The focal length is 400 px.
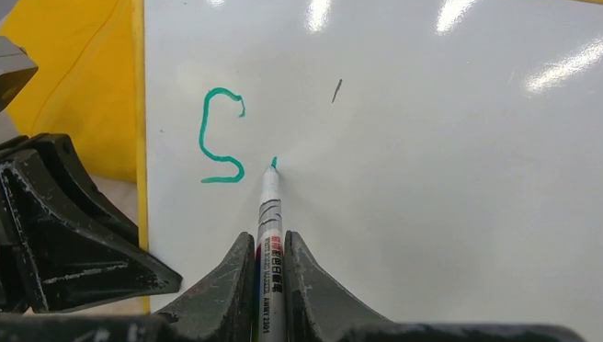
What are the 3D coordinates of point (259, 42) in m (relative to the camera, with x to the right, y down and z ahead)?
(-0.019, -0.059, 0.184)

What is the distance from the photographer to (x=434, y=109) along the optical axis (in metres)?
0.18

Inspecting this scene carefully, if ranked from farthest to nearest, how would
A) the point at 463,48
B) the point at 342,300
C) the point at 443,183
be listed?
the point at 443,183 → the point at 463,48 → the point at 342,300

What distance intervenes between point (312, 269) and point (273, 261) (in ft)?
0.08

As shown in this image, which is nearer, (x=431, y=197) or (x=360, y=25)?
(x=360, y=25)

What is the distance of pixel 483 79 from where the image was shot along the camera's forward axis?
0.17 meters

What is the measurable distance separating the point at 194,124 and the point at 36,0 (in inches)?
15.16

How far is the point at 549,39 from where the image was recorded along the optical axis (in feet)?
0.52

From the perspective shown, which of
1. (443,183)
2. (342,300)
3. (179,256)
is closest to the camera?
(342,300)

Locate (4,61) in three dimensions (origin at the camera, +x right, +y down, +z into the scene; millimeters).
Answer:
(-153, -56, 197)

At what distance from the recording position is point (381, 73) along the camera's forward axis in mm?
178

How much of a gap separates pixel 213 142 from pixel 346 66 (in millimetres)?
79

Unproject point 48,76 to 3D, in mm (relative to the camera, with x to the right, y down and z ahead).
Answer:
(-255, -95, 389)

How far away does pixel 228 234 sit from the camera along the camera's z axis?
0.23 m

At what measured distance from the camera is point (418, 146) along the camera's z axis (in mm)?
187

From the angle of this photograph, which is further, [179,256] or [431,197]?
[179,256]

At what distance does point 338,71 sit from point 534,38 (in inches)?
3.06

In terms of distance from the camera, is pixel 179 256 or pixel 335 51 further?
pixel 179 256

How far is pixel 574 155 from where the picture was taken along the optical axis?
173 mm

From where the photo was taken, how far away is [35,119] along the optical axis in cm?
37.1

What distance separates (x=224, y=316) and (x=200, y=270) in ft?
0.61

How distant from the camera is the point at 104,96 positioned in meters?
0.38

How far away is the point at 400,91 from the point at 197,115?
101 millimetres
